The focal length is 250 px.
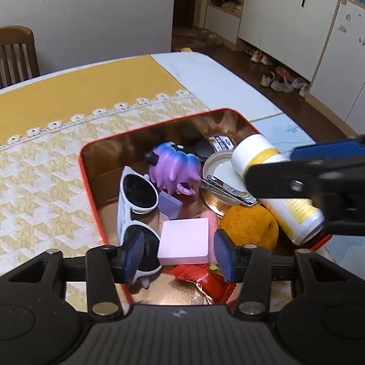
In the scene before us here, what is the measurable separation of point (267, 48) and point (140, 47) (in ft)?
4.690

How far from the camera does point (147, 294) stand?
0.664 ft

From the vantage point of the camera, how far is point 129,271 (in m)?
0.101

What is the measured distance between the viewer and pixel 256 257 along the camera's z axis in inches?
3.67

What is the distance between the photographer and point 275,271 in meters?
0.091

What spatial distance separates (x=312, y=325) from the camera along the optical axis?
50mm

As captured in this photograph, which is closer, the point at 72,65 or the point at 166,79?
the point at 166,79

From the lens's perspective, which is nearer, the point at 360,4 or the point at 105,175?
the point at 105,175

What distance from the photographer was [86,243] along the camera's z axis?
0.228 metres

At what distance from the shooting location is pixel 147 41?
3.684 feet

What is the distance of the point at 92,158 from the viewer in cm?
23.8

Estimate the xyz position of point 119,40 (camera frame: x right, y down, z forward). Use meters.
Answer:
(-0.304, -0.690, 1.045)

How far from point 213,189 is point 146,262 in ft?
0.294

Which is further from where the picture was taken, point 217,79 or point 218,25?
point 218,25

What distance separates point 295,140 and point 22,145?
40.7 centimetres

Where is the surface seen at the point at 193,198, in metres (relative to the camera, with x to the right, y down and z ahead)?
(0.011, 0.016, 0.251)

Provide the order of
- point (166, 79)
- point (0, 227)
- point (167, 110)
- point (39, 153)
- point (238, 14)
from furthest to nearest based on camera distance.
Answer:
point (238, 14), point (166, 79), point (167, 110), point (39, 153), point (0, 227)

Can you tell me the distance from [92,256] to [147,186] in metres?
0.157

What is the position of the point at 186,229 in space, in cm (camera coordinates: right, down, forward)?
(0.4, 4.1, 21.2)

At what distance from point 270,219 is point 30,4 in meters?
1.148

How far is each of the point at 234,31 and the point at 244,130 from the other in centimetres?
254.5

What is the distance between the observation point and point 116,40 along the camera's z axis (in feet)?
3.402

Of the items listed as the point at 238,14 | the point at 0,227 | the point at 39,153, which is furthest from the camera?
the point at 238,14
